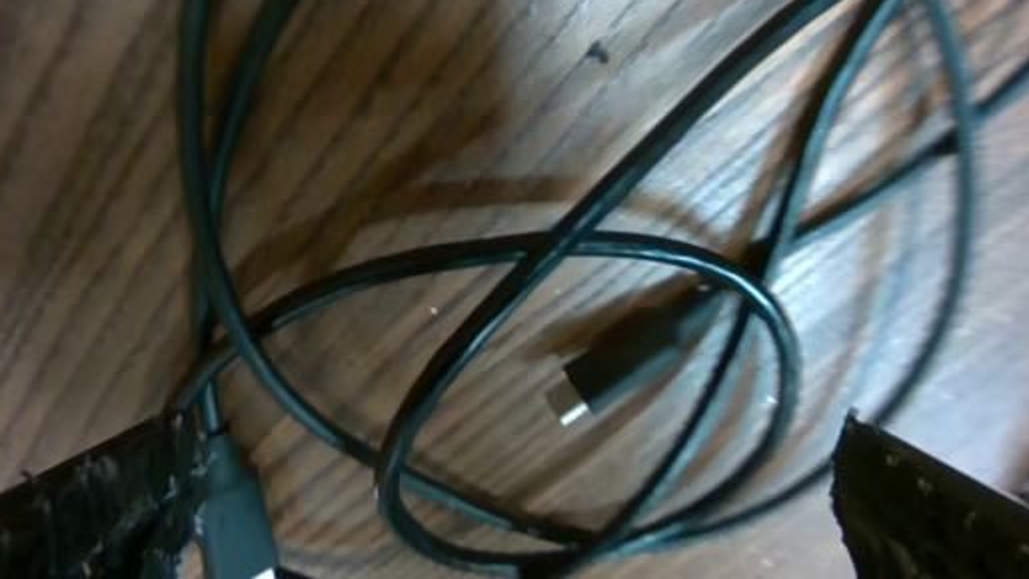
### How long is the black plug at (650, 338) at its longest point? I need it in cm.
4.3 centimetres.

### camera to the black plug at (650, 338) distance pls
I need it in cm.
13.7 centimetres.

